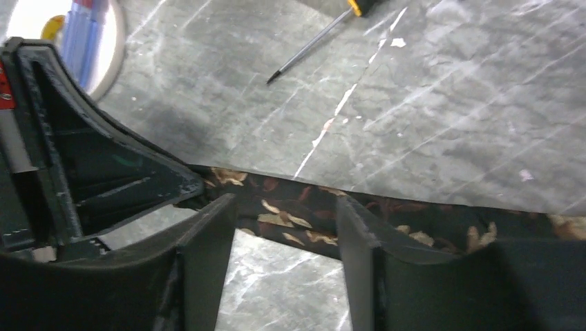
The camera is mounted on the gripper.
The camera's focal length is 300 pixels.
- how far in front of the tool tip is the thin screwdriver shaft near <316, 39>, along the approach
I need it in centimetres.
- The thin screwdriver shaft near <316, 39> is 11.3 centimetres ahead.
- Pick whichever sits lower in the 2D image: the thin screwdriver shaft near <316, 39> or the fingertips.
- In the 2D image, the fingertips appear lower than the thin screwdriver shaft near <316, 39>.
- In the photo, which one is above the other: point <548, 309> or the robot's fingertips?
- The robot's fingertips appear above point <548, 309> in the photo.
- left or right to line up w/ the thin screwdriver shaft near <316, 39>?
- Right, I think.
